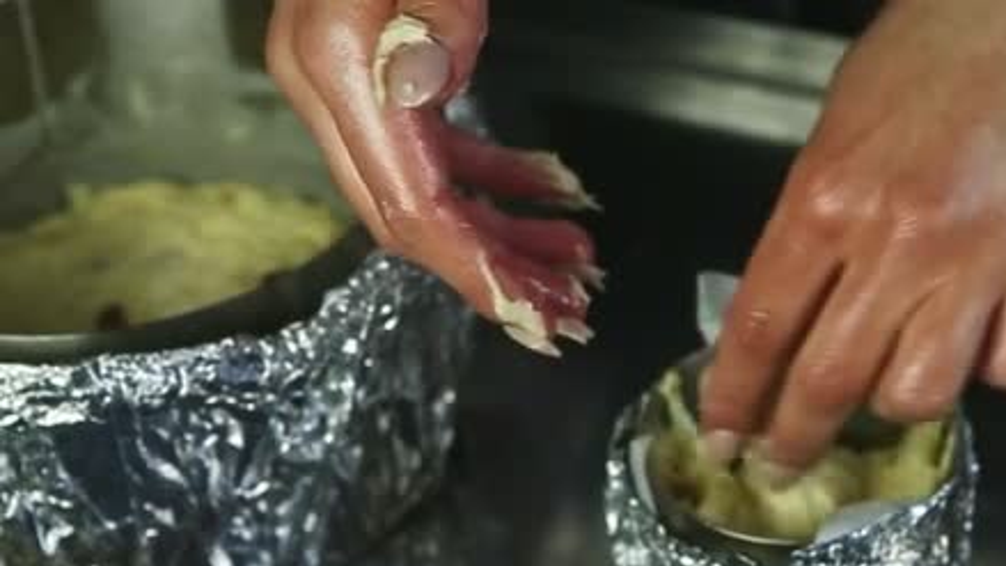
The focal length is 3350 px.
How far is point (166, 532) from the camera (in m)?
1.112
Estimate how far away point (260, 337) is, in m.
1.081
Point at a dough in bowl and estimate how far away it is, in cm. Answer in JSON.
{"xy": [805, 493], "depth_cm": 109.1}
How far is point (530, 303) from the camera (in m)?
1.002
